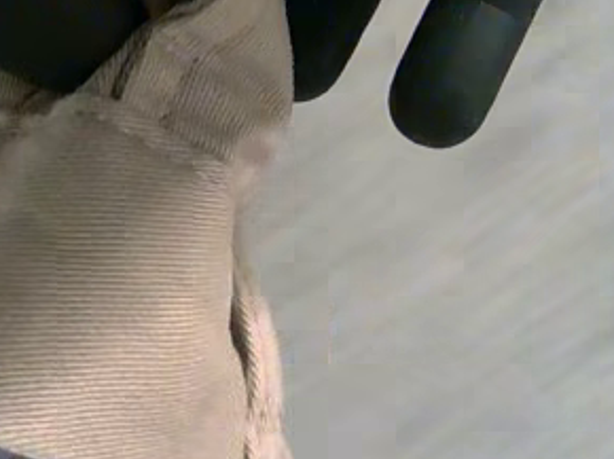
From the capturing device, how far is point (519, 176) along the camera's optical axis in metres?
0.524

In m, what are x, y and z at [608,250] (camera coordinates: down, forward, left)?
(0.010, 0.518, -0.173)

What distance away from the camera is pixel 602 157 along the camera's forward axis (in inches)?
20.45

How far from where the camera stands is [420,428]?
0.529 meters

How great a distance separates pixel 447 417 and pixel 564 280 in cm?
10.6

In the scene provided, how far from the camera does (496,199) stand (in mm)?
526

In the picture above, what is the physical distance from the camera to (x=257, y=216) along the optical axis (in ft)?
1.781

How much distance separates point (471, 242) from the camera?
52.7 centimetres

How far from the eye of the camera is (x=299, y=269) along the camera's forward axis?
0.539m

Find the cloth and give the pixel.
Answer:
[45, 295]

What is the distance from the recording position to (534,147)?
524 millimetres

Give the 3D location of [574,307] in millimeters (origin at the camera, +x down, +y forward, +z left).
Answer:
(44, 520, -153)

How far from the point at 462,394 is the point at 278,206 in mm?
156

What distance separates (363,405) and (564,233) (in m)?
0.157

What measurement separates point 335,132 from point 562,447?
224 millimetres
